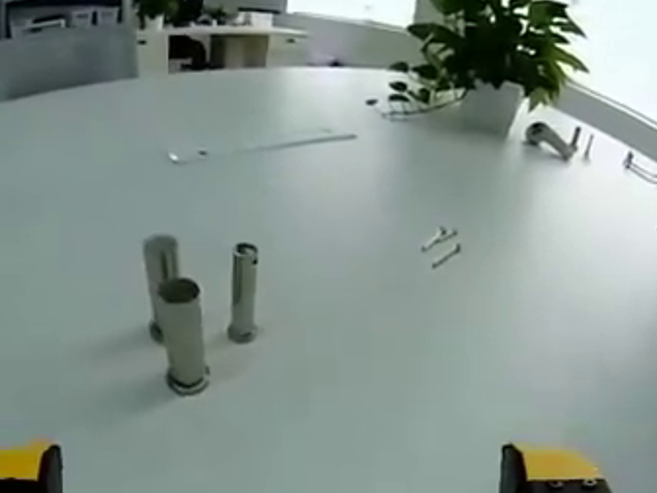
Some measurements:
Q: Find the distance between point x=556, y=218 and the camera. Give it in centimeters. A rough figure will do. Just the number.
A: 51
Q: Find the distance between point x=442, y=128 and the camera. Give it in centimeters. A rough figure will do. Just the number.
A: 81
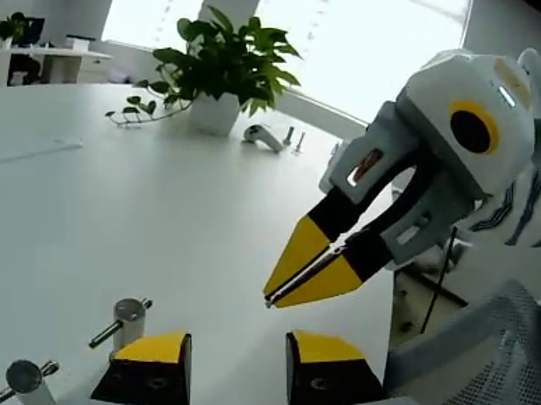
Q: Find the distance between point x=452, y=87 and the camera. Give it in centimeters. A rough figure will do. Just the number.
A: 10
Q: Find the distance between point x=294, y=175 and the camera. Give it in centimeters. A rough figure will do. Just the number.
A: 74
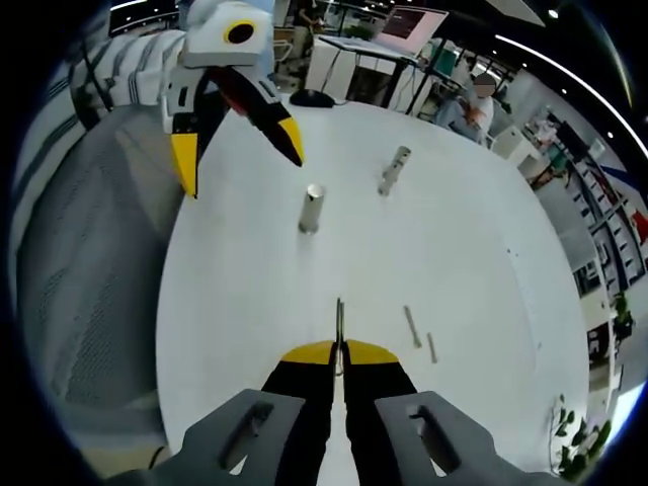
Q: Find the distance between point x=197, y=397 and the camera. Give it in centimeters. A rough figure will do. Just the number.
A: 13
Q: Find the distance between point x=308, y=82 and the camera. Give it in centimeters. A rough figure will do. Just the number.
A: 167
